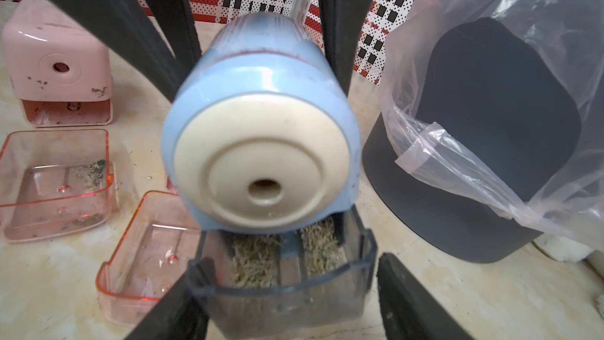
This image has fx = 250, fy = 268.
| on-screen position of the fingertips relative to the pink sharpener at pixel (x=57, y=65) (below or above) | below |
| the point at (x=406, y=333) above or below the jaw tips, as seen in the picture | below |
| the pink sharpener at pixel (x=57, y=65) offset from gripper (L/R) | left 17.0cm |
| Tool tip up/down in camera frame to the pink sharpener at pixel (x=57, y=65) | up |
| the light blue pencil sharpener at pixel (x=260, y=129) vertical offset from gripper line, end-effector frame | up 6.3cm |
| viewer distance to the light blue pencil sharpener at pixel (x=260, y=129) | 5.7cm |
